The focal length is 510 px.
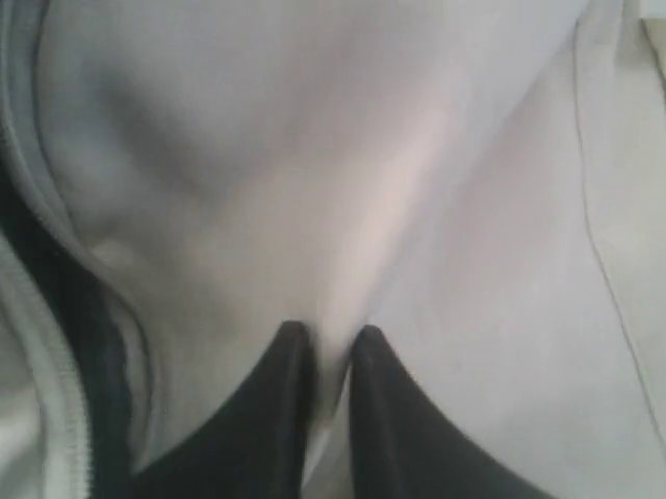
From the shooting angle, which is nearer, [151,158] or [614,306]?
[151,158]

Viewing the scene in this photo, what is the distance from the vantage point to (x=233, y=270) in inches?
5.76

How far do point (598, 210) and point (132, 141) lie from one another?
18.1 centimetres

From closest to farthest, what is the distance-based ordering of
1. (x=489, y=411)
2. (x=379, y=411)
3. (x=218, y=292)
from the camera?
1. (x=379, y=411)
2. (x=218, y=292)
3. (x=489, y=411)

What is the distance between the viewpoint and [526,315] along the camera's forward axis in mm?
201

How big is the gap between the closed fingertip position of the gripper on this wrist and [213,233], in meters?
0.054

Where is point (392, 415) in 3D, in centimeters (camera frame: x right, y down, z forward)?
(0.9, 2.9, 8.0)

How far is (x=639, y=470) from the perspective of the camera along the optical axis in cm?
21.0

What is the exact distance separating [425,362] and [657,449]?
0.369ft

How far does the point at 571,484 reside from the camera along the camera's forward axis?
199 mm

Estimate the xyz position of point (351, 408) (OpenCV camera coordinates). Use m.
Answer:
(0.004, 0.038, 0.108)

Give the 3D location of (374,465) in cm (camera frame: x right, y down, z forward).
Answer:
(0.7, 3.7, 8.0)

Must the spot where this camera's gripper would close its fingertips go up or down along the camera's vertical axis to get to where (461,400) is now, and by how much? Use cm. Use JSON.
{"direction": "down", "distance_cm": 3.2}

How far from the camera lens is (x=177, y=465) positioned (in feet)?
0.210

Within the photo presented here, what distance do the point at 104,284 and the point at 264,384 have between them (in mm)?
70

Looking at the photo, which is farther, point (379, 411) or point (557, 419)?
point (557, 419)

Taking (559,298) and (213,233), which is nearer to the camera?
(213,233)

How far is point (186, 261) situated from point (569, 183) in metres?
0.155

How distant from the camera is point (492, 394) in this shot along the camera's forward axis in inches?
7.61

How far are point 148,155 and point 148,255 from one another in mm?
29

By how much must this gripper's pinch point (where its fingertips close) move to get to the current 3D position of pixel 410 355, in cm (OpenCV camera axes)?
(2.9, 1.4, 6.5)

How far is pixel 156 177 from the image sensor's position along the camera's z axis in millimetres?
149

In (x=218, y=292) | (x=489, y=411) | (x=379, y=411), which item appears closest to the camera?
(x=379, y=411)

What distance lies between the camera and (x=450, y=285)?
18.9cm

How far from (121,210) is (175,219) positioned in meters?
0.015

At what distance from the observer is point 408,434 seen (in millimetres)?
75

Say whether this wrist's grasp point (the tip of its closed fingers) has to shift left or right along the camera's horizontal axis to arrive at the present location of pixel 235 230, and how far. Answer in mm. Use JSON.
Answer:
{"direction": "left", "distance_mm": 28}
